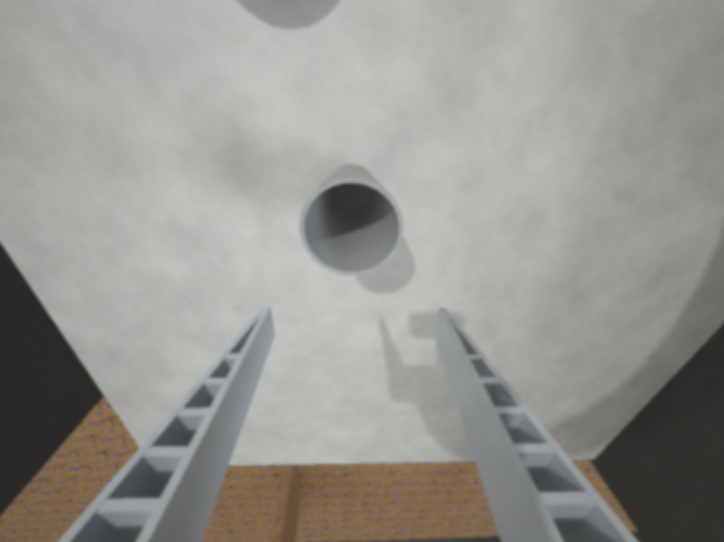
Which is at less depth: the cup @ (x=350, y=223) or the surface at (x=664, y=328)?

the cup @ (x=350, y=223)

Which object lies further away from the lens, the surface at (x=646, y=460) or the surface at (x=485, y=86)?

the surface at (x=646, y=460)

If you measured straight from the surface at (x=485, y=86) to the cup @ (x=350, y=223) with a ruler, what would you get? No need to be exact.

about 16 cm

